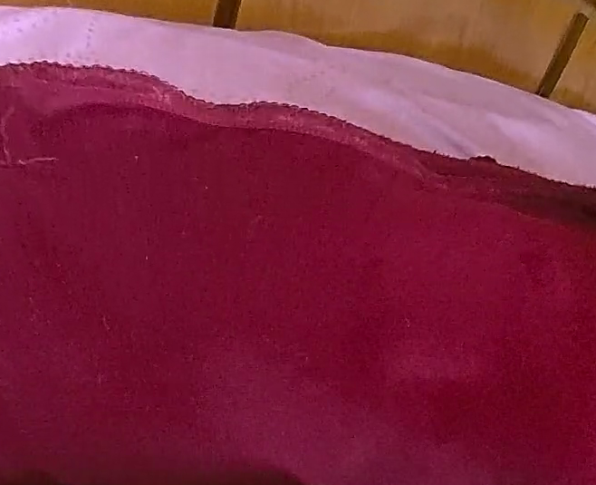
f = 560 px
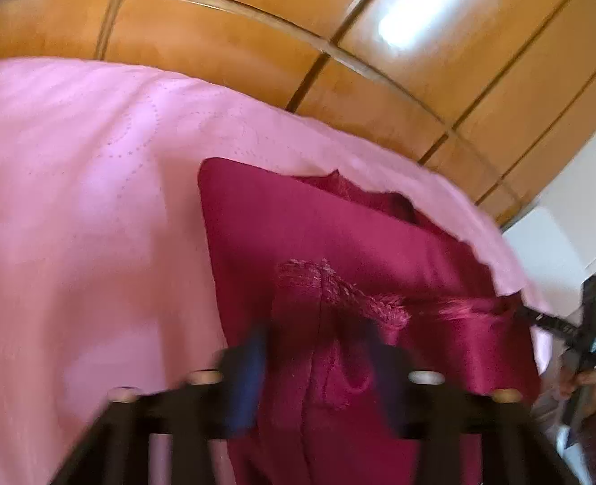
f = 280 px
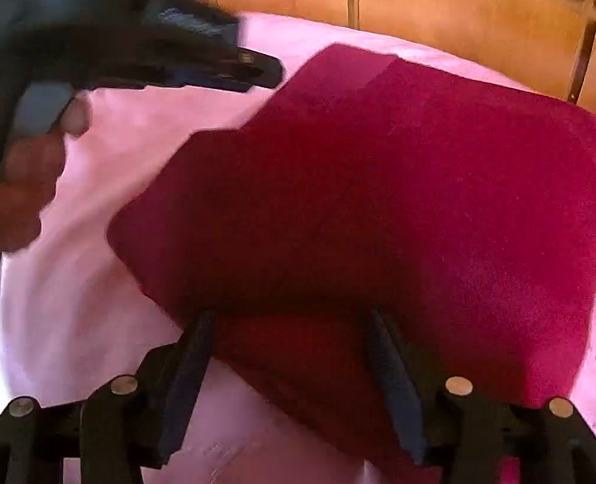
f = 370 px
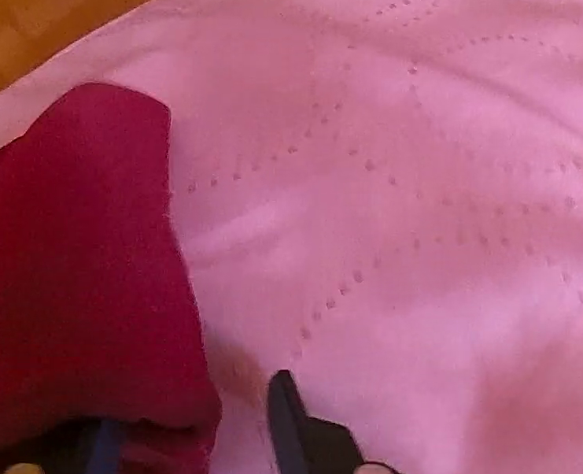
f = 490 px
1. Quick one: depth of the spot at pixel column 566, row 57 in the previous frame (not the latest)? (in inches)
14.5 inches
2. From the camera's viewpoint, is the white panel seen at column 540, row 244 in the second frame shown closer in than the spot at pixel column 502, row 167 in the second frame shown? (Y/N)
N
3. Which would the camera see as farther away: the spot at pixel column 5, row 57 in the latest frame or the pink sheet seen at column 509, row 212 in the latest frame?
the spot at pixel column 5, row 57 in the latest frame
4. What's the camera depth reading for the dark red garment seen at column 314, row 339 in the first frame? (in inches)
6.0 inches
